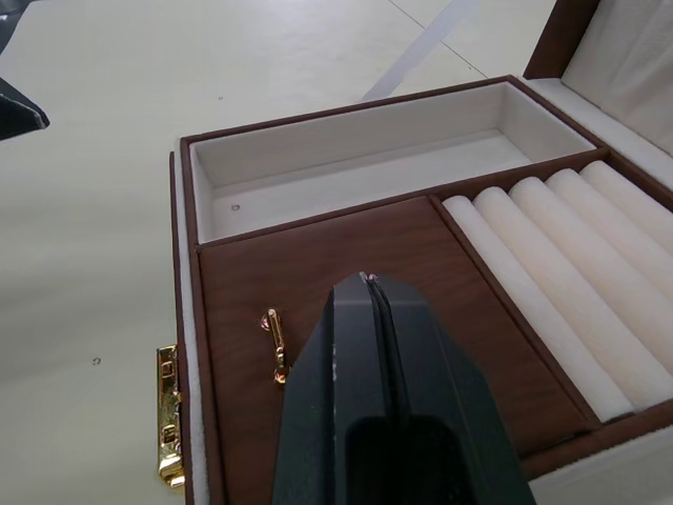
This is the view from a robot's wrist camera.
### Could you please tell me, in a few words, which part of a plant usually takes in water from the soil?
The roots

### What's the depth of the gold handle at column 276, row 342 in this frame? Round it.
10 centimetres.

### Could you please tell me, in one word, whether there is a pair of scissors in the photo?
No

### Compare pixel column 370, row 208 with pixel column 578, row 404: which one is closer to the camera?
Pixel column 578, row 404.

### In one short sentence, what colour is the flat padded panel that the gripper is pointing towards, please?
The flat padded panel is brown.

### Please compare pixel column 528, row 139 and pixel column 211, row 282 and say which is nearer to the camera.
Pixel column 211, row 282.

### How far does the camera sit from pixel column 524, row 182? Round it.
14 centimetres.

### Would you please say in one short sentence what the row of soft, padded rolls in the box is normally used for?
Padded rolls like these are normally used for holding rings.

